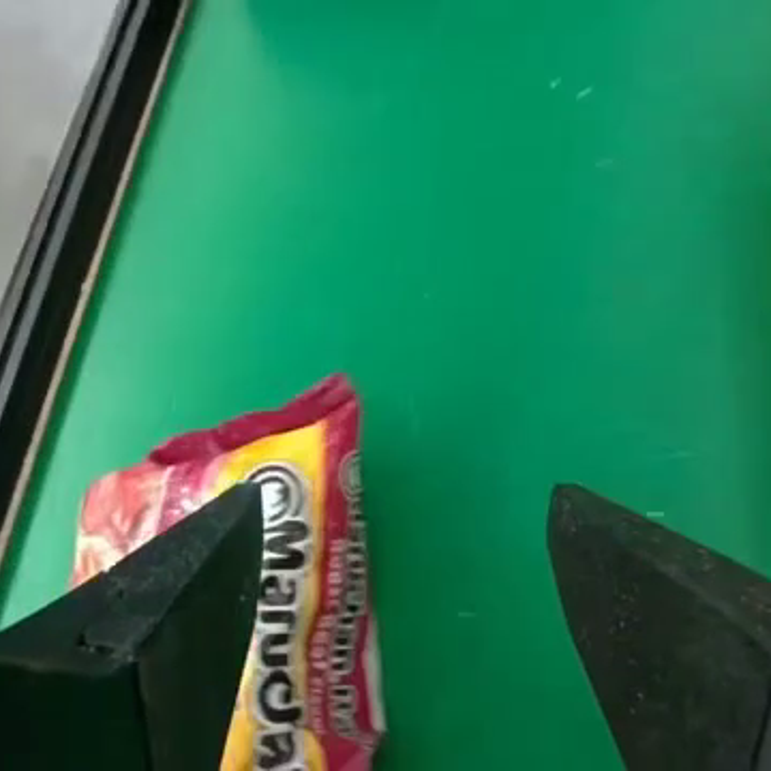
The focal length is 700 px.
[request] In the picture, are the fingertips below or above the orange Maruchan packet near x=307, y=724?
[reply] Above.
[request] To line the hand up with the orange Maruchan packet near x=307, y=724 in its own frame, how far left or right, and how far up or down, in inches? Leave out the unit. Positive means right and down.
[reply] (-0.8, 3.5)
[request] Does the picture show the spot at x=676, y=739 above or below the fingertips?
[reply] Below.
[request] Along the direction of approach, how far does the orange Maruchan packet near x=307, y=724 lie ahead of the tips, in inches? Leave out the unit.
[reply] 1.8
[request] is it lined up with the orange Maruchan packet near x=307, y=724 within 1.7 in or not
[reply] No.
